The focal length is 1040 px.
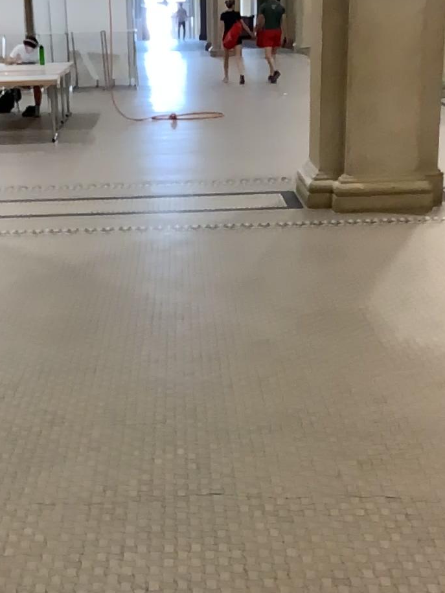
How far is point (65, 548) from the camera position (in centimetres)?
298

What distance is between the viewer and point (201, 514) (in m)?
3.18

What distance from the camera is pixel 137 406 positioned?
13.1 feet

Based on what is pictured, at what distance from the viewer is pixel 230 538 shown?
3.04 metres

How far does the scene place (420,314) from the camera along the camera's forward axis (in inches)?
196

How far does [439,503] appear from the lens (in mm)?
3227
